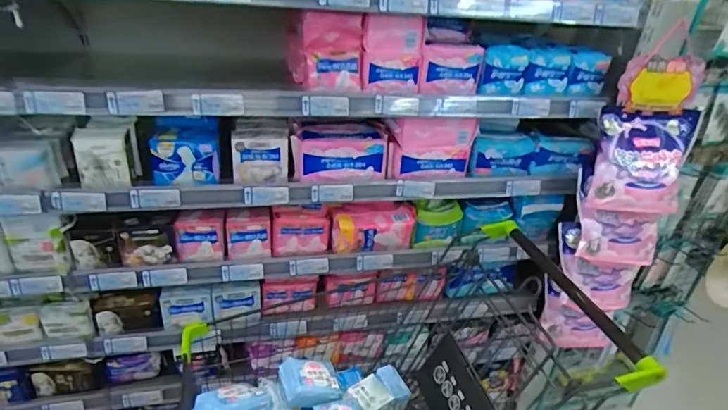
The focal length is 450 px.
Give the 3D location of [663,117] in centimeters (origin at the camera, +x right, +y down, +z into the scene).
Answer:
(68.4, -20.0, 102.8)

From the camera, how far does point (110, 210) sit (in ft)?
3.055

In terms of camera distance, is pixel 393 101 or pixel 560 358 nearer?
pixel 393 101

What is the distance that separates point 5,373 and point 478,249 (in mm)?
1240

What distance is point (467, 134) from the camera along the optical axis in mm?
1034

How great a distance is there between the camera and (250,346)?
1.227m

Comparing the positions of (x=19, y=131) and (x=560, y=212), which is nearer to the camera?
(x=19, y=131)

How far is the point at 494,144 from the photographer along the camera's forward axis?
3.644 ft

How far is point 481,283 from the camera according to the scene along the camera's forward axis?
4.263 feet

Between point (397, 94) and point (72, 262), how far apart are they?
800 millimetres

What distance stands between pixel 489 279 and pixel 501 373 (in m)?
0.422

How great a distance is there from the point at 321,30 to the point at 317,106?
0.482ft

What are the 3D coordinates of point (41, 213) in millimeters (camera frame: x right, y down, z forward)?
(-656, 18, 918)

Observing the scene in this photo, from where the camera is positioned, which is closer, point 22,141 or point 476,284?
point 22,141

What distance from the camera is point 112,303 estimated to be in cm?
109.8

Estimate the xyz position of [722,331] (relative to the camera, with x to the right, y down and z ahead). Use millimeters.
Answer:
(1658, 585, 2085)

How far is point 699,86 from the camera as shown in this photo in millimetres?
1052

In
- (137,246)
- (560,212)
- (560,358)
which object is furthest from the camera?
(560,358)

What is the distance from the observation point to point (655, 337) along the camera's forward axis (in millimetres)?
1463

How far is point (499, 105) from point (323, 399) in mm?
754

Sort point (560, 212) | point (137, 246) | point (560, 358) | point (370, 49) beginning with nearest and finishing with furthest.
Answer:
point (370, 49)
point (137, 246)
point (560, 212)
point (560, 358)

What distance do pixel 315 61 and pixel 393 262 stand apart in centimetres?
52.9

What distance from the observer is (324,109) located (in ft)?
3.026
